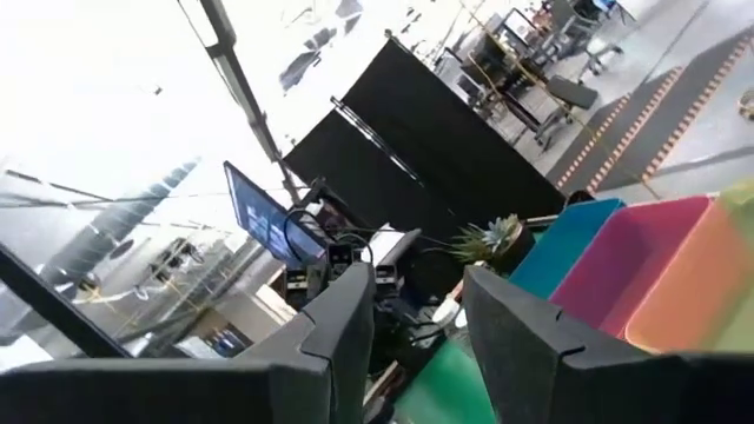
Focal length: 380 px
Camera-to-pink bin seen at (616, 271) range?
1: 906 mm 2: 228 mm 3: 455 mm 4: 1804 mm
3
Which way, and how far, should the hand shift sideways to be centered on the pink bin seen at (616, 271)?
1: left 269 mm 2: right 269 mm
2
